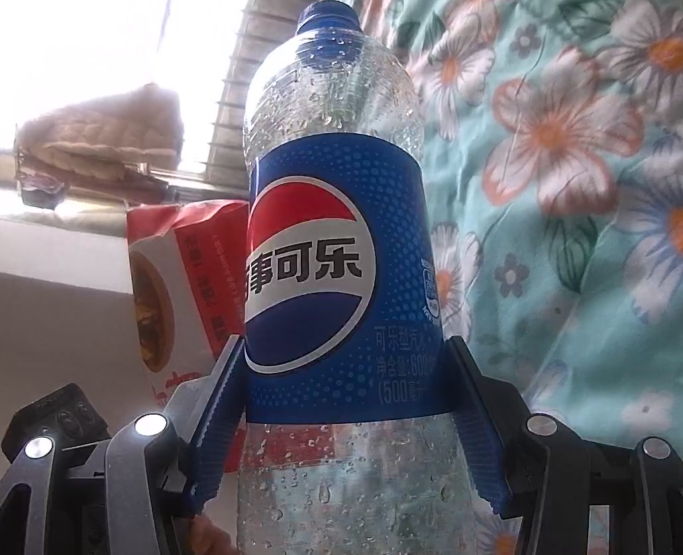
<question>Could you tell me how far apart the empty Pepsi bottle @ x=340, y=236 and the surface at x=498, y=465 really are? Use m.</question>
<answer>0.068 m</answer>
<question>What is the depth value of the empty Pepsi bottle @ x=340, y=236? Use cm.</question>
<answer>10.6 cm</answer>
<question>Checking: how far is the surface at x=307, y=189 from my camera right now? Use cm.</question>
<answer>11.2 cm</answer>
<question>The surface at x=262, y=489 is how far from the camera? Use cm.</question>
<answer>9.6 cm</answer>
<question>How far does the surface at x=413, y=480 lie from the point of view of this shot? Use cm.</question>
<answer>9.2 cm</answer>
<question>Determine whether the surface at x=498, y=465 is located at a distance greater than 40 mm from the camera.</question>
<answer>yes</answer>
